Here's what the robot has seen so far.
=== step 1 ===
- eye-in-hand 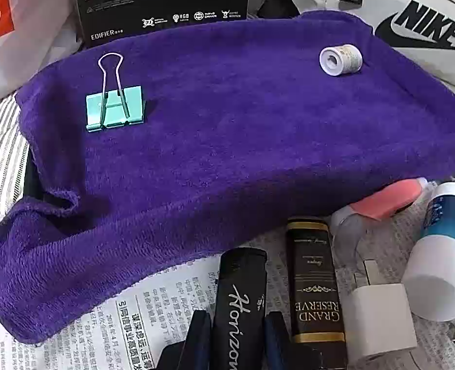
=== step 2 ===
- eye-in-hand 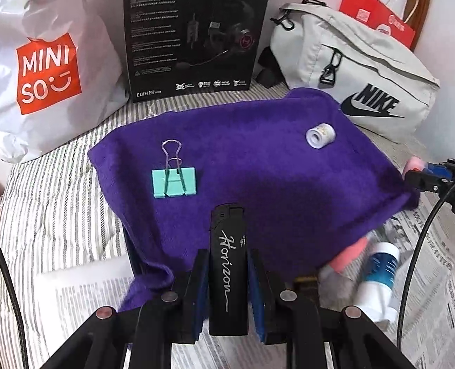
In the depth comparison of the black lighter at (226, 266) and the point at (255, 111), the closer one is the black lighter at (226, 266).
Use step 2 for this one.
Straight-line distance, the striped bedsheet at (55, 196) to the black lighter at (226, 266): 22.6 centimetres.
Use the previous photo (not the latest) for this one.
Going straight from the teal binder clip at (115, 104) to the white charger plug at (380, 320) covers 20.3 centimetres.
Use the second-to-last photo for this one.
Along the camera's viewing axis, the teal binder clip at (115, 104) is 19.7 centimetres out.
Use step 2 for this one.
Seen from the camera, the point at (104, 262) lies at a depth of 16.2 centimetres.
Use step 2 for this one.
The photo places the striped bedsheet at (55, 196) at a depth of 19.7 centimetres.
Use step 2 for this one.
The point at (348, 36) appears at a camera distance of 25.4 centimetres.
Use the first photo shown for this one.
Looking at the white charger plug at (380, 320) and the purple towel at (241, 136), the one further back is the purple towel.
